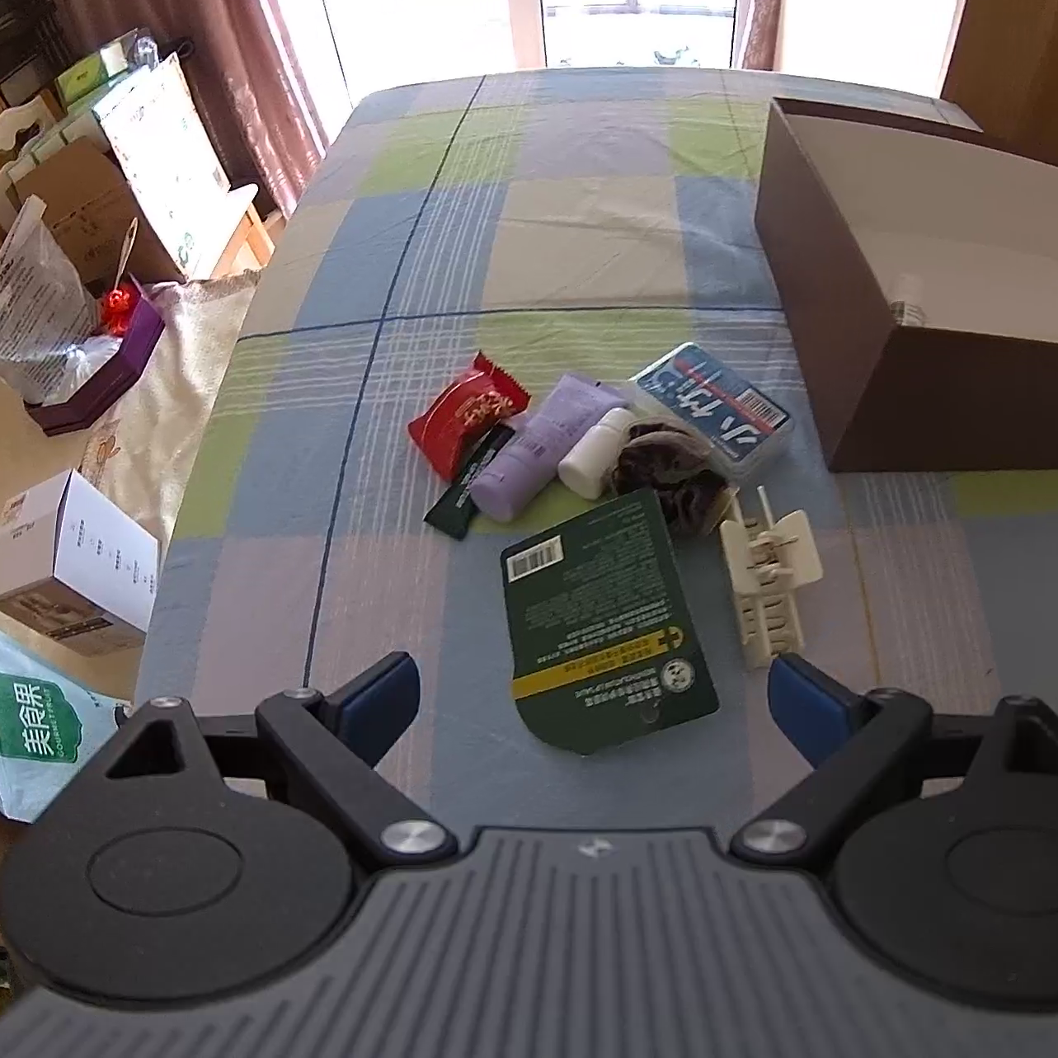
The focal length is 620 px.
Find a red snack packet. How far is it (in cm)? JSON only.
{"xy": [485, 393], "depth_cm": 33.0}
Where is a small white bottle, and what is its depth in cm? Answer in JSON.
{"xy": [590, 460], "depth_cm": 31.7}
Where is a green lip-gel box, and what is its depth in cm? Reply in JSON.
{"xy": [608, 657], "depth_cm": 26.9}
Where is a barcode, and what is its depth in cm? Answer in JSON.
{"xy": [545, 553], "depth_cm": 30.5}
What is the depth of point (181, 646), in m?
0.294
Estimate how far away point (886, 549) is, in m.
0.314
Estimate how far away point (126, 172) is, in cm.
70.9
